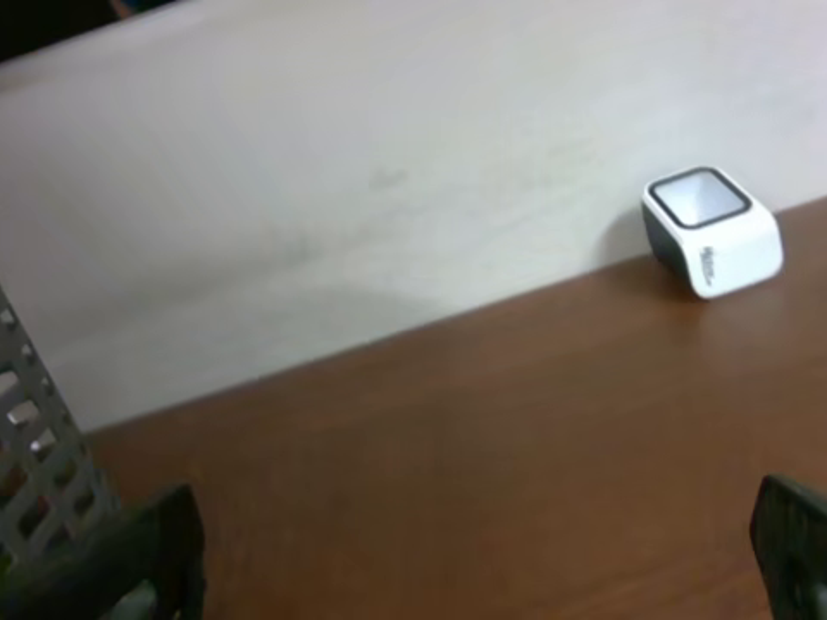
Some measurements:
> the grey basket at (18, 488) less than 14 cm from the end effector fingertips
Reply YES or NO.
NO.
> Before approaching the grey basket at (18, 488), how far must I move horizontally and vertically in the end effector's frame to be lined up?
Left 25.1 cm and down 14.6 cm.
